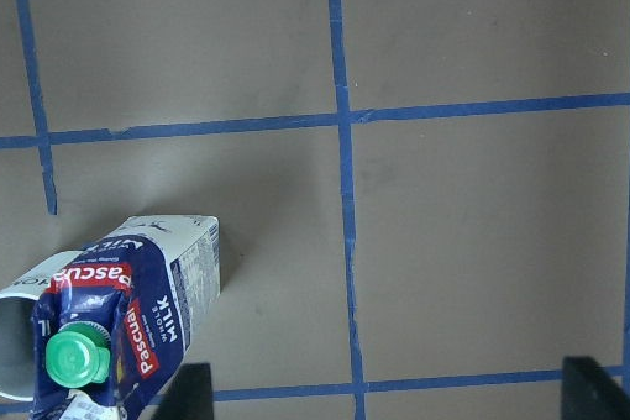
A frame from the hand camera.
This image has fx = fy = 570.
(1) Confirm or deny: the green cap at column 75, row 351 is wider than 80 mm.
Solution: No
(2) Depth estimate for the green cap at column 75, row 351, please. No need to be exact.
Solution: Roughly 11 in
